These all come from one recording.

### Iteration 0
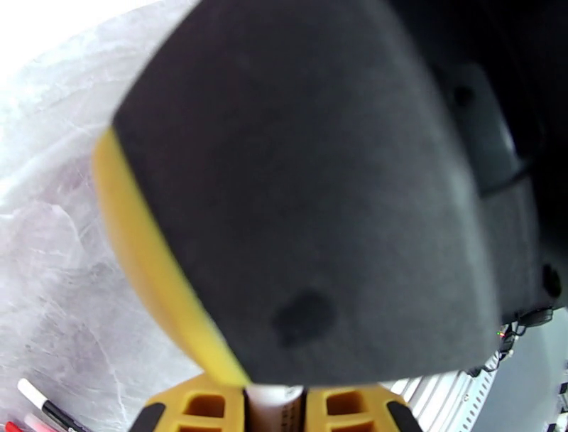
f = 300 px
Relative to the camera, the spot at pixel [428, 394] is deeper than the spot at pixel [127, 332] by five centimetres.

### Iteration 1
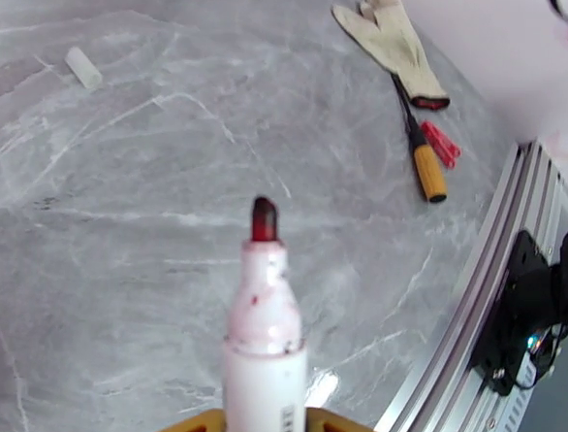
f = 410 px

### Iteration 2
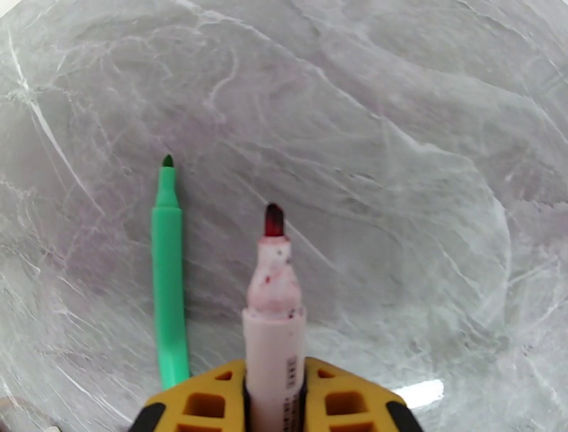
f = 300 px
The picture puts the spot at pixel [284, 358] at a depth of six centimetres.
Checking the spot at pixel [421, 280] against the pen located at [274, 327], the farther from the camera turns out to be the spot at pixel [421, 280].
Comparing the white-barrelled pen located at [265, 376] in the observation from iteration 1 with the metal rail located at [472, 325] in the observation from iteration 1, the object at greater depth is the metal rail.
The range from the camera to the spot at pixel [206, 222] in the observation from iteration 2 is fourteen centimetres.
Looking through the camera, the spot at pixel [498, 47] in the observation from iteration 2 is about fourteen centimetres away.
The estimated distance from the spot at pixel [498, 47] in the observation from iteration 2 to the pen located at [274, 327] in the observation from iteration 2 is twenty-five centimetres.
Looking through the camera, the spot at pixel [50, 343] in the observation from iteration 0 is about nineteen centimetres away.
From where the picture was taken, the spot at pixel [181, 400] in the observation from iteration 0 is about six centimetres away.
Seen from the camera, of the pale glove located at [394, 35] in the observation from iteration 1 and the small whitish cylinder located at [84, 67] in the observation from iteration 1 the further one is the pale glove.
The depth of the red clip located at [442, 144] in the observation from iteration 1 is forty centimetres.
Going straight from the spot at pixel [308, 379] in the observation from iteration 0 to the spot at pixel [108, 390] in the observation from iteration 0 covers twenty-five centimetres.
